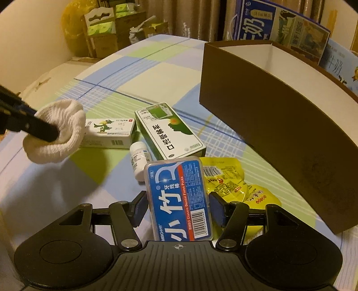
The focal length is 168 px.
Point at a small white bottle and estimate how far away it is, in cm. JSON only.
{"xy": [139, 159], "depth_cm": 19.7}
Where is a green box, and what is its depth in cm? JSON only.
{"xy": [170, 132], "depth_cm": 22.1}
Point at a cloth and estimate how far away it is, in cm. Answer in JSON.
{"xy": [63, 134], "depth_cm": 14.5}
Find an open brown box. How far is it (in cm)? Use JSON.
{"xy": [280, 134], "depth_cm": 18.7}
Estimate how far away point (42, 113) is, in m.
0.132
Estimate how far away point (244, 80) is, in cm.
19.1
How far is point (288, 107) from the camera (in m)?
0.156
